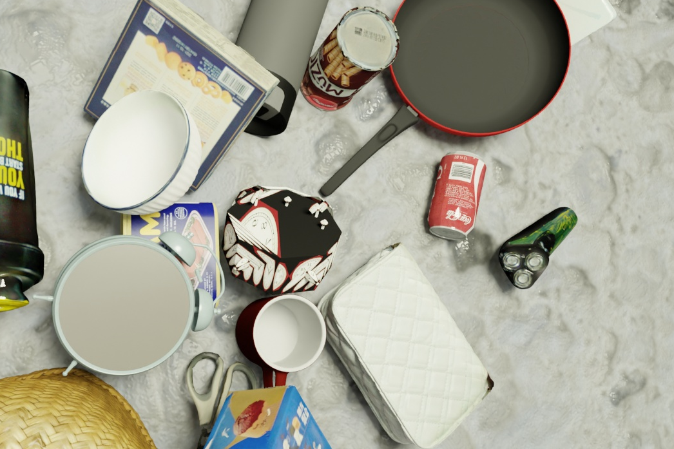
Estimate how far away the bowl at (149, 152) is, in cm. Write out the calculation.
Edge pixels: (141, 91), (141, 214)
Real size ~ 11.5 cm
Size in pixels = 214 - 91 = 123 px
Focal length ~ 590 px
Distance = focal length * real size / size in pixels = 590 * 11.5 / 123 = 55.2 cm
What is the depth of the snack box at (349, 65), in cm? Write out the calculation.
Edge pixels: (386, 14), (314, 106)
Real size ~ 12.8 cm
Size in pixels = sqrt((386 - 314)**2 + (106 - 14)**2) = 117 px
Distance = focal length * real size / size in pixels = 590 * 12.8 / 117 = 64.5 cm
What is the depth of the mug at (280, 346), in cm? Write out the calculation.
Edge pixels: (246, 358), (318, 309)
Real size ~ 8.8 cm
Size in pixels = sqrt((318 - 246)**2 + (358 - 309)**2) = 87 px
Distance = focal length * real size / size in pixels = 590 * 8.8 / 87 = 59.7 cm
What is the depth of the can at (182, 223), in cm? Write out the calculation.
Edge pixels: (122, 234), (219, 234)
Real size ~ 9.7 cm
Size in pixels = 219 - 122 = 97 px
Distance = focal length * real size / size in pixels = 590 * 9.7 / 97 = 59.0 cm
